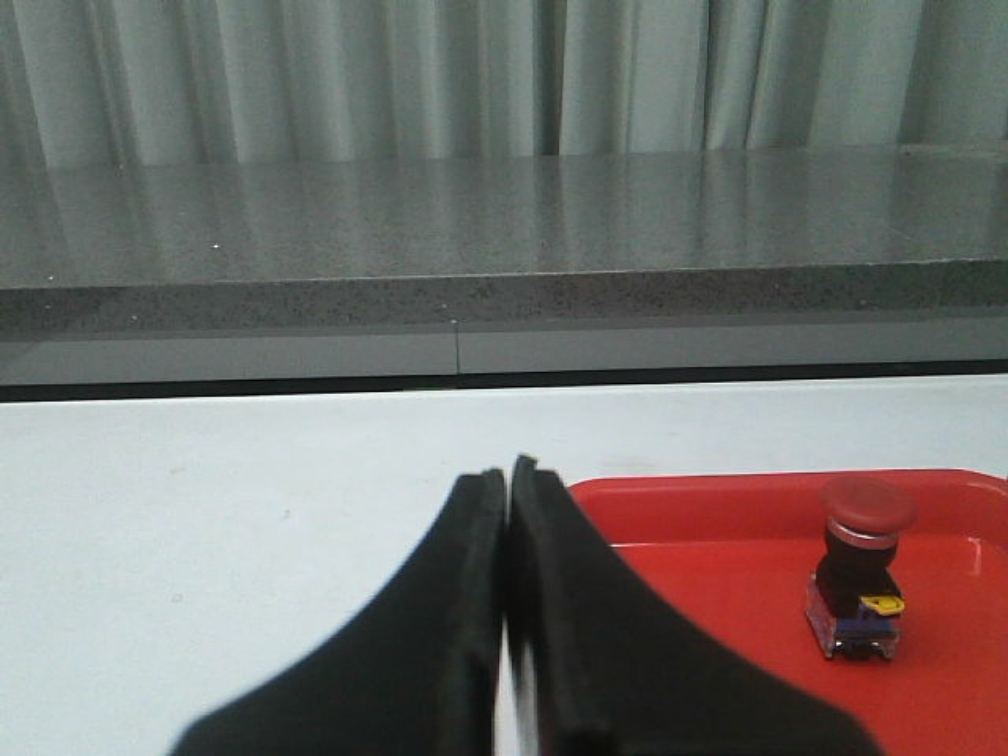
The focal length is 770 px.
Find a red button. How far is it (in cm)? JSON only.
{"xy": [870, 504], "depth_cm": 32.9}
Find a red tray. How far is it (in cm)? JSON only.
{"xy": [730, 547], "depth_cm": 42.7}
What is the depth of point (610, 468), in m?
0.511
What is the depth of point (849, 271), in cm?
57.7
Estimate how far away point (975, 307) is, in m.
0.587
